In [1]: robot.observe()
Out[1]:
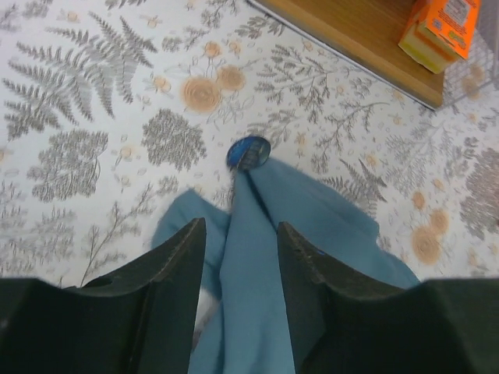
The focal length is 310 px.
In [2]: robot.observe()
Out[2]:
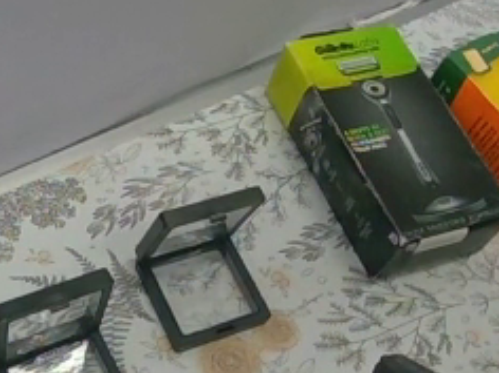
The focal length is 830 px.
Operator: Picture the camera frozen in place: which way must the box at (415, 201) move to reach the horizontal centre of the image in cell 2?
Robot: left
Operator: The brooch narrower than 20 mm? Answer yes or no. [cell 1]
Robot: No
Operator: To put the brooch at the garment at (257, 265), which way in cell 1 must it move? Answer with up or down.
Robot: down
